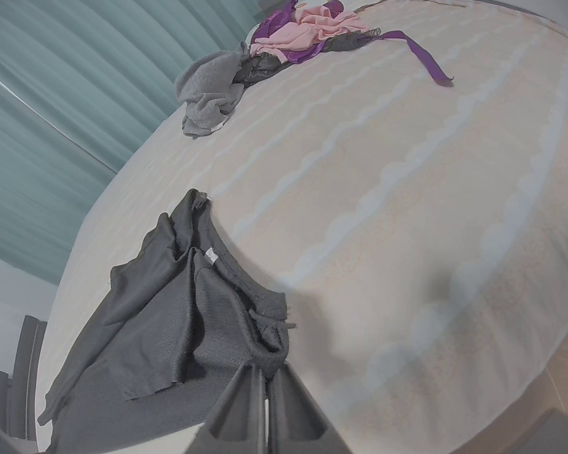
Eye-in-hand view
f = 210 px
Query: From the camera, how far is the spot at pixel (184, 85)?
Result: I'd say 39.0 centimetres.
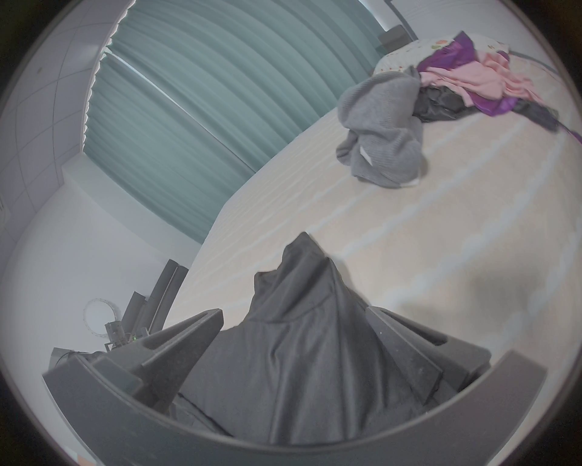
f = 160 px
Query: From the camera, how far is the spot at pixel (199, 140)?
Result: I'd say 125.6 centimetres.
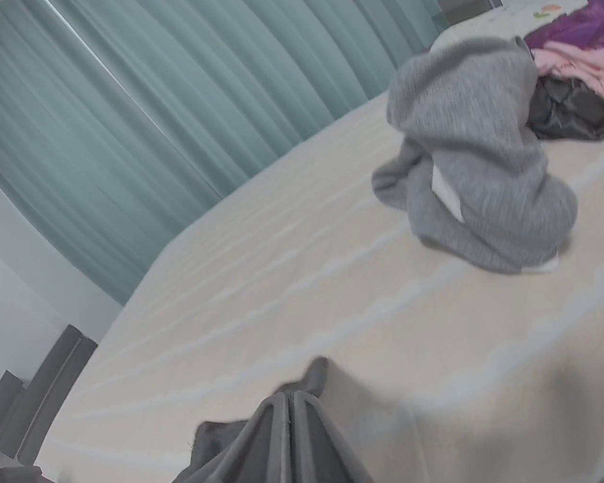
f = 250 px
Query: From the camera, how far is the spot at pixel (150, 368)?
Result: I'd say 31.8 centimetres.
